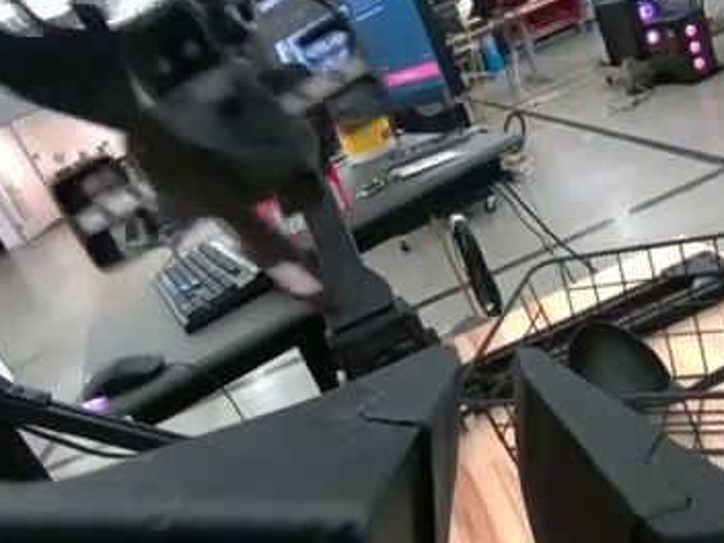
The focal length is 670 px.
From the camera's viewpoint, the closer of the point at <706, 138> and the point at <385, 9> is the point at <385, 9>.
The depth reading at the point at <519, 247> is 127.0 inches.
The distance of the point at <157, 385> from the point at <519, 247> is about 99.3 inches.
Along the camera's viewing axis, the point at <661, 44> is 177.6 inches out.
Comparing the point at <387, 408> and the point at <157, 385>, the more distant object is the point at <157, 385>.
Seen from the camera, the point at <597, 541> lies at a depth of 2.6 inches.
